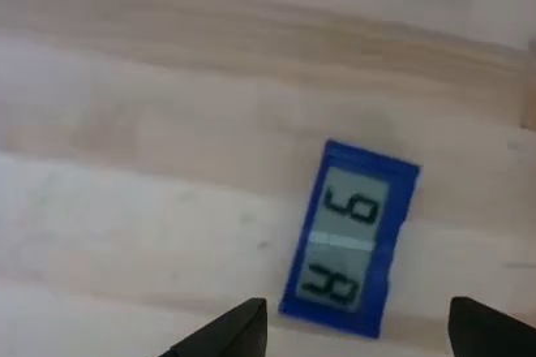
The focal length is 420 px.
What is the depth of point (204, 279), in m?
0.15
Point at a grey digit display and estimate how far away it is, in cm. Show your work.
Position in the image: (355, 193)
Edge pixels: (324, 304), (359, 175)
Apparent size = √((359 - 324)² + (304 - 175)²) = 134 px
True size ≈ 4.5 cm
Depth = focal length × true size / apparent size = 420 × 4.5 / 134 = 14.1 cm
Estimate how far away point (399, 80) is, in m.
0.16
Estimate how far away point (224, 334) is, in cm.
8.1
